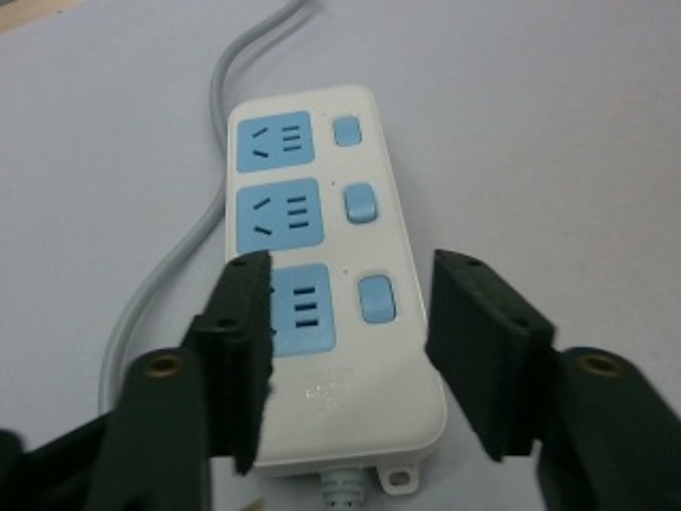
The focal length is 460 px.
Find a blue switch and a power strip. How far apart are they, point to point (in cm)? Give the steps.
Blue switch: pixel (375, 290), depth ≈ 16.4 cm
Power strip: pixel (356, 405), depth ≈ 14.7 cm
Offset across the image ≈ 3.6 cm
Depth offset = 16.4 - 14.7 = 1.7 cm
Total distance = √(offset across the image² + depth offset²) = √(3.6² + 1.7²) = 4.0 cm
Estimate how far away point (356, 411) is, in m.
0.146
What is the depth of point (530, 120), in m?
0.238
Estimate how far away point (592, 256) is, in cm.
19.3
